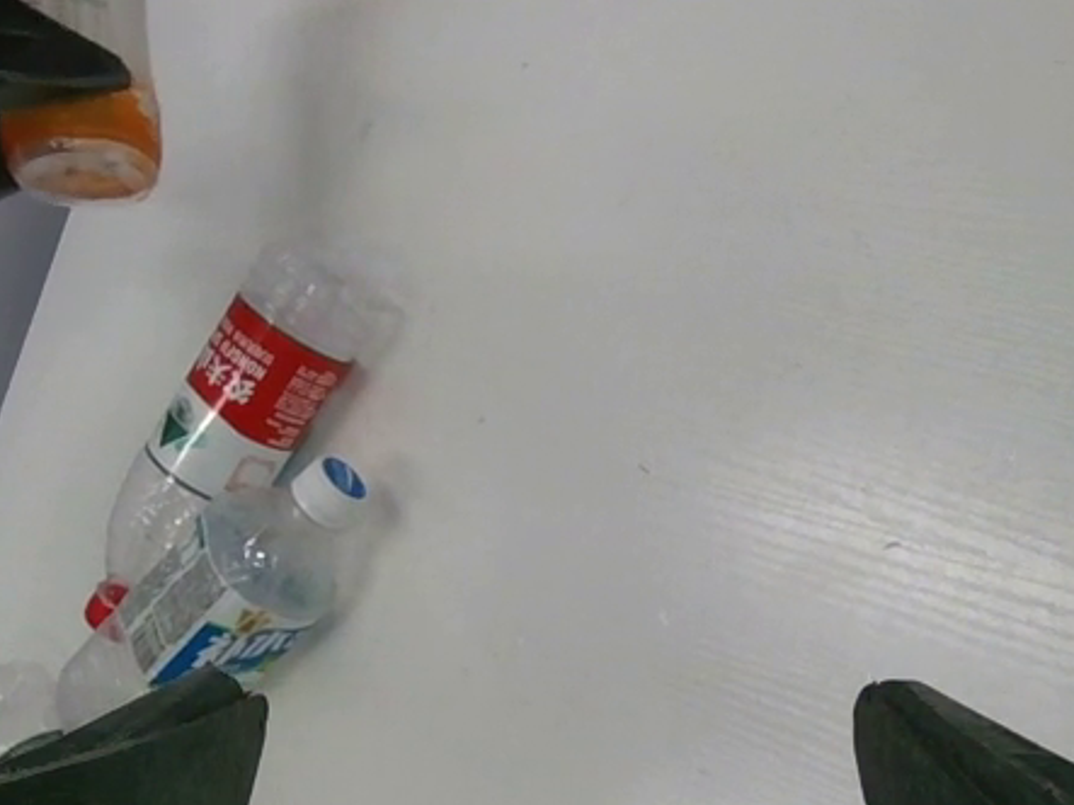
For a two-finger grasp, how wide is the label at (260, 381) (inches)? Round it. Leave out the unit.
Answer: 2
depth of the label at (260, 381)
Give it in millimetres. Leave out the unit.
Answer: 490
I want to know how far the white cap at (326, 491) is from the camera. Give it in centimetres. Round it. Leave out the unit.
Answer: 46
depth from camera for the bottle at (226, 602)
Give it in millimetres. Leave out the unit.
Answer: 465
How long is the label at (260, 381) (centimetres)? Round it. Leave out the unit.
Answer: 9
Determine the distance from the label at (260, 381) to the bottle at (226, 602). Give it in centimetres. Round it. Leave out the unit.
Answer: 11
